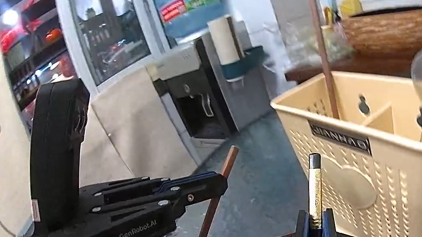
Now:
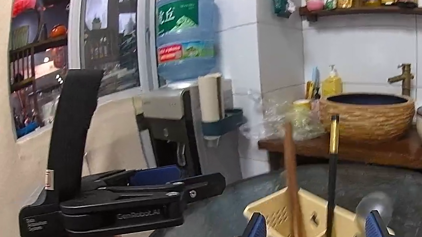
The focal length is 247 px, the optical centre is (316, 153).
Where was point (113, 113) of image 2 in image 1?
[129, 86]
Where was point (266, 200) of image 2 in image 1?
[298, 90]
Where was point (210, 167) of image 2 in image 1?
[239, 110]
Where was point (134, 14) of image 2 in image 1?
out of view
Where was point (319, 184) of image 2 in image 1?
hidden
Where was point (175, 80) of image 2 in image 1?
[185, 35]
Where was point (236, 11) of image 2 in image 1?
out of view
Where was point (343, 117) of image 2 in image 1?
[370, 29]
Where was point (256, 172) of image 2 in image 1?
hidden
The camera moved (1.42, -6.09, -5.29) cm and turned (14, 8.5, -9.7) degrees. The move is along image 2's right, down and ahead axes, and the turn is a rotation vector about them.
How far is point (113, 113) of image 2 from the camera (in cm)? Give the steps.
Match in image 1: (129, 86)
Lens distortion: too large to triangulate
Depth by eye ~ 76.1 cm
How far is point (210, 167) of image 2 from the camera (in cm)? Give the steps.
Match in image 1: (239, 110)
Lens distortion: too large to triangulate
Depth by eye ~ 95.0 cm
